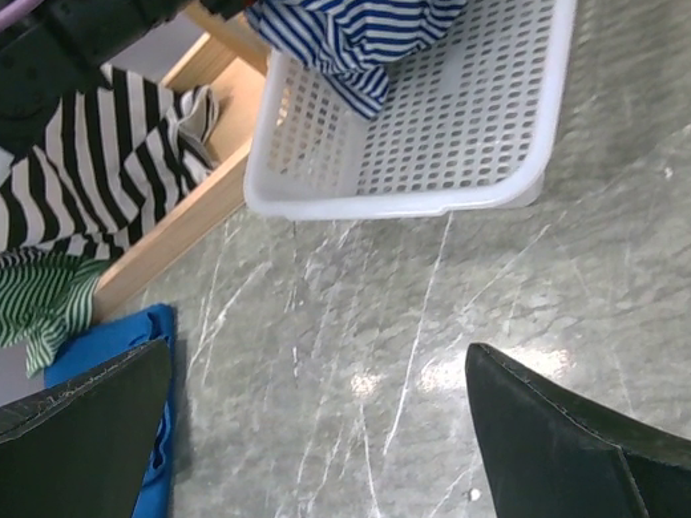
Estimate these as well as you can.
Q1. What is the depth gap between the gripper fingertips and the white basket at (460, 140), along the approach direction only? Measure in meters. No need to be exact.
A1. 0.31 m

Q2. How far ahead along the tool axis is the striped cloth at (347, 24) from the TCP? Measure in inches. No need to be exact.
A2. 13 in

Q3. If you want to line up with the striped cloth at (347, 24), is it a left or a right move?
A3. Right

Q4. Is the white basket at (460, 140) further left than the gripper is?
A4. No

